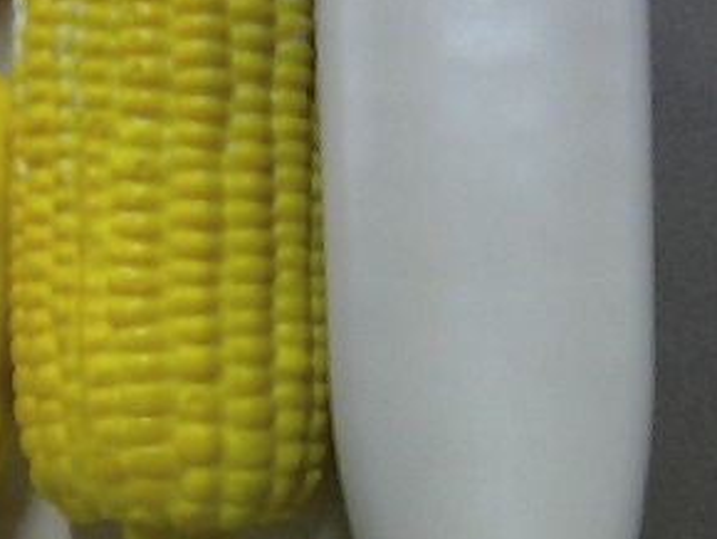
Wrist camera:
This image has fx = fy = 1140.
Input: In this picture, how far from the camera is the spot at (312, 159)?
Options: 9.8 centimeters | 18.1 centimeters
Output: 18.1 centimeters
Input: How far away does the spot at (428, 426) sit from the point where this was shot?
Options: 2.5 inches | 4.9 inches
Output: 4.9 inches
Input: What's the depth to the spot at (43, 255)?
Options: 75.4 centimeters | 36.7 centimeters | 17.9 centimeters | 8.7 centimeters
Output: 17.9 centimeters
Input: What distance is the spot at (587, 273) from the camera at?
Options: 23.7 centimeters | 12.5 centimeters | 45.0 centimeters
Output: 12.5 centimeters
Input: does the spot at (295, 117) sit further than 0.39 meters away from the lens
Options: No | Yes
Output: No
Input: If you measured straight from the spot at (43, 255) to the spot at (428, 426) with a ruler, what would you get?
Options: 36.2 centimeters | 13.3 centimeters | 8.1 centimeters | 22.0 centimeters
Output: 8.1 centimeters
